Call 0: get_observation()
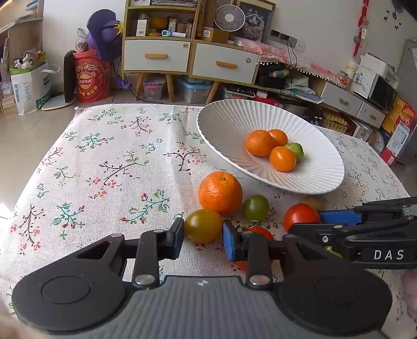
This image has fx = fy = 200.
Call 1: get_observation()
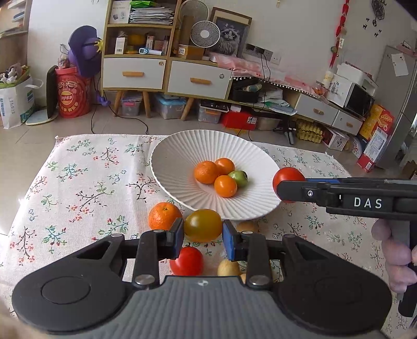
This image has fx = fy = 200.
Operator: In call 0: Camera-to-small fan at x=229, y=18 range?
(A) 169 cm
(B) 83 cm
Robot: B
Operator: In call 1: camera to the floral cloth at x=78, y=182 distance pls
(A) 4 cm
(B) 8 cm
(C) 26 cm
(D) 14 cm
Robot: C
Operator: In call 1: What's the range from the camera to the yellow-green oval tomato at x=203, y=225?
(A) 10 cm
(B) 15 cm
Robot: B
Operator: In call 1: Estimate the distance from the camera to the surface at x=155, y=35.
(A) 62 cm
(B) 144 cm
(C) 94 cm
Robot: C
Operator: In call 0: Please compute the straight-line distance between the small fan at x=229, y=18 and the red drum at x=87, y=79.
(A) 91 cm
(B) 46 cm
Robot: A
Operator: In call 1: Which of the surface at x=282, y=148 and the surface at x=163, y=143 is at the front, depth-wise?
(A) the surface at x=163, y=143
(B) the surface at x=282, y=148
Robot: A
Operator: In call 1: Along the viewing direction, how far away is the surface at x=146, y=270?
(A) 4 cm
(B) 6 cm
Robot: B
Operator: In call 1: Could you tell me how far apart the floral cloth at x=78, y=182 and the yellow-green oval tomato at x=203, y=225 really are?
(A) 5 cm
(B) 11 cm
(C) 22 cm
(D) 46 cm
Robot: C
